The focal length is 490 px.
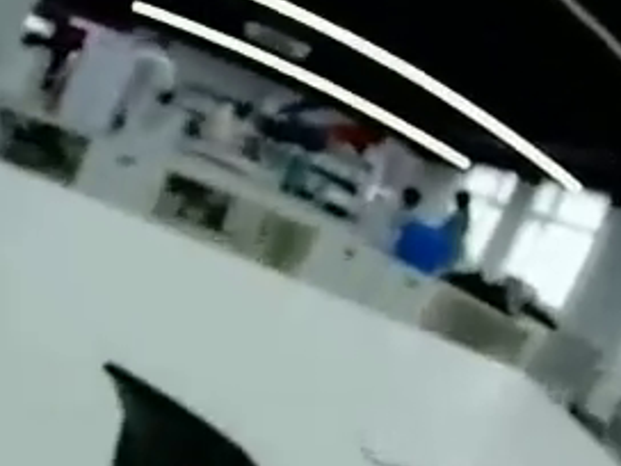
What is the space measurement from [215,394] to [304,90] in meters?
6.321

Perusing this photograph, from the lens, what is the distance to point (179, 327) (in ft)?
1.735

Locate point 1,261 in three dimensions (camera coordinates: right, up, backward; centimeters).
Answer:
(-33.8, -2.4, -45.5)

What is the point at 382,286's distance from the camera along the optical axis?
2450 mm

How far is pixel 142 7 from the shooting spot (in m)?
5.361

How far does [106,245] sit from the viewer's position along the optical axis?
2.215ft

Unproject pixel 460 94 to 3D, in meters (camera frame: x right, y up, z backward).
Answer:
(1.681, 1.556, -5.111)

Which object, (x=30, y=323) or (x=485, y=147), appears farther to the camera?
(x=485, y=147)

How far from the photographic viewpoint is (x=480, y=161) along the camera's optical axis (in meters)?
6.476

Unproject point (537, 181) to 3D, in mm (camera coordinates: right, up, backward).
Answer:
(2911, 706, -5727)

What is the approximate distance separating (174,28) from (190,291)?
19.921ft

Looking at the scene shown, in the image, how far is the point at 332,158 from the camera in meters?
6.145

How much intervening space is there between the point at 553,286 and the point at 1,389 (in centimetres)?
536.0

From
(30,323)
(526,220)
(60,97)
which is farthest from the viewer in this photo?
(526,220)

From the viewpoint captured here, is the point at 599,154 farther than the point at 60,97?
Yes

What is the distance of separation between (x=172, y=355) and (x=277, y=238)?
2.692 meters

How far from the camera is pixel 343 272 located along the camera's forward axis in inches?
94.57

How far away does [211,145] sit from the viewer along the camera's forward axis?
5.669 meters

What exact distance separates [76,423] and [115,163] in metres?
1.938

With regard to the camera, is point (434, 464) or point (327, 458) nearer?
point (327, 458)

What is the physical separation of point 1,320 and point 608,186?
18.431 ft

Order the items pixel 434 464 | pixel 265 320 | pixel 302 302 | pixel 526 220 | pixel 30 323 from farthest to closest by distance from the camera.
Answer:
pixel 526 220 → pixel 302 302 → pixel 265 320 → pixel 434 464 → pixel 30 323

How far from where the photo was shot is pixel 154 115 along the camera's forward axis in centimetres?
210.7
